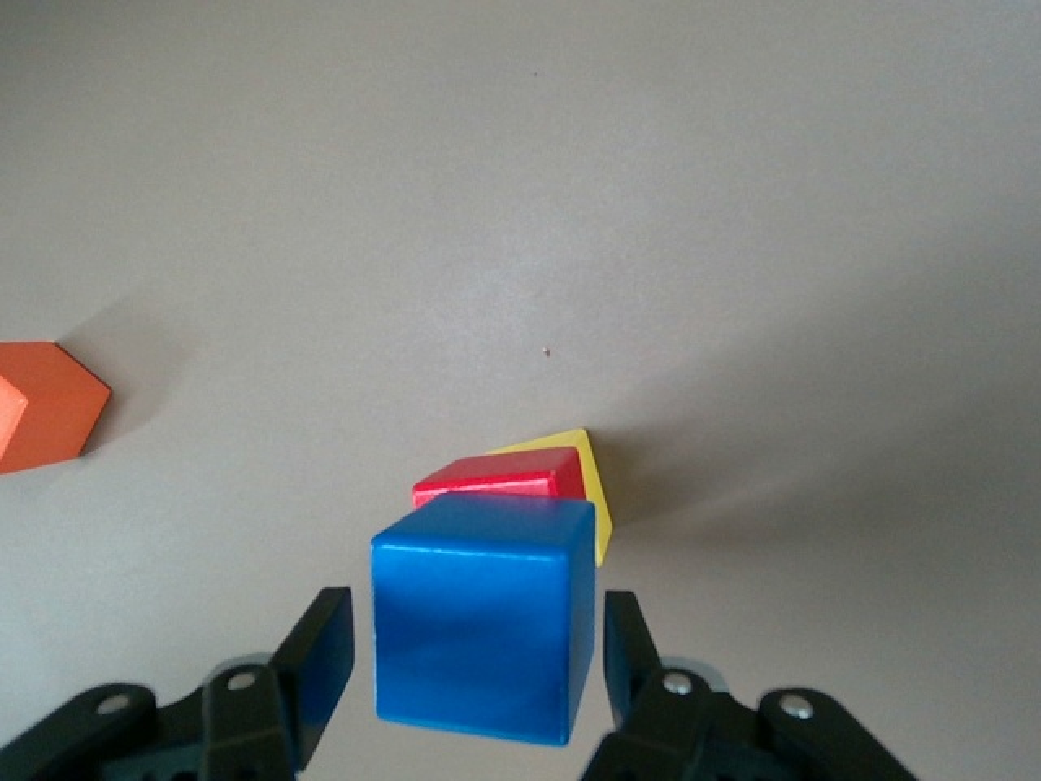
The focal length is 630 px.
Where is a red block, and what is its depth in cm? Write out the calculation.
Position in the image: (532, 472)
Edge pixels: (422, 480), (581, 472)
Apparent span = √((581 - 422)² + (480 - 472)²) = 159 px
Actual span ≈ 5.3 cm
Depth = focal length × actual span / apparent span = 630 × 5.3 / 159 = 21.0 cm
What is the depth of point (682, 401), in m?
0.28
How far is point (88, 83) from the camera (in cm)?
32.9
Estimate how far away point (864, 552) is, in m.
0.27
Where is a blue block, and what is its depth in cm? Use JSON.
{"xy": [482, 576], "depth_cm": 14.5}
